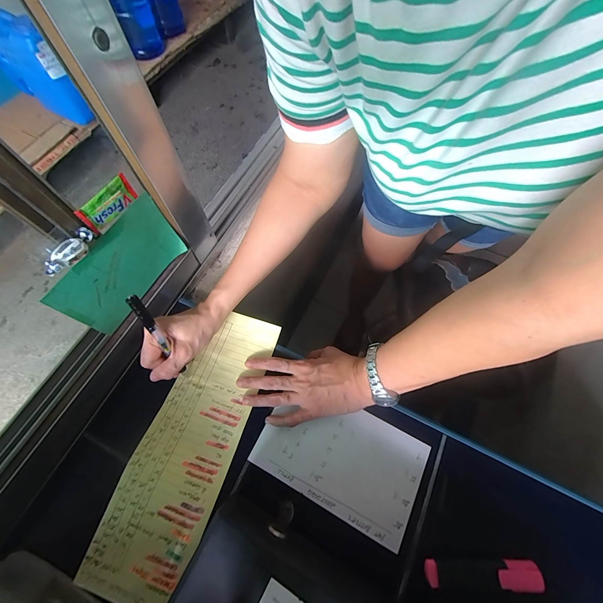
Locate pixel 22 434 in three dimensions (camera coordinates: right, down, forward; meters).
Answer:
(-0.305, 0.146, 0.308)

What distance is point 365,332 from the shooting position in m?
1.135

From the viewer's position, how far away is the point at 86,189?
2.049 metres

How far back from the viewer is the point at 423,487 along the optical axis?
323 millimetres

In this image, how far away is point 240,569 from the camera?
22.6 cm

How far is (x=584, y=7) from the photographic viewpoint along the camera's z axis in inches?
4.19

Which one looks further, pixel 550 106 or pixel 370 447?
pixel 370 447

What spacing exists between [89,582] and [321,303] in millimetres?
1053

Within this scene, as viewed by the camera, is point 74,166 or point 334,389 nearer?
point 334,389

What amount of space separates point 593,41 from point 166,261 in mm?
403

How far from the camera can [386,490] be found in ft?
1.053

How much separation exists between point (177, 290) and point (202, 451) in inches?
8.90

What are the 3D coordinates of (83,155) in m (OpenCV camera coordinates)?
(-1.522, -1.023, 1.971)

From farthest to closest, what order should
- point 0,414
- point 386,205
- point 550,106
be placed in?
point 0,414, point 386,205, point 550,106

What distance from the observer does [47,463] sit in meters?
0.323

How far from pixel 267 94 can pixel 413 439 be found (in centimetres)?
271.6

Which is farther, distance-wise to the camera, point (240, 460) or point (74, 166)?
point (74, 166)

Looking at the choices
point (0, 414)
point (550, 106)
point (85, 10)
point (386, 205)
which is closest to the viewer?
point (550, 106)

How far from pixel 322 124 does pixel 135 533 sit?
462 millimetres

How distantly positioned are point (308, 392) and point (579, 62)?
32.2 cm

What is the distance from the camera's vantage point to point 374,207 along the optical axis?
582mm

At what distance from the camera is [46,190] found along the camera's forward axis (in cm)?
23.4

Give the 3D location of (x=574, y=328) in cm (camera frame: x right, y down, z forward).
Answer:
(13.4, 1.3, 13.8)
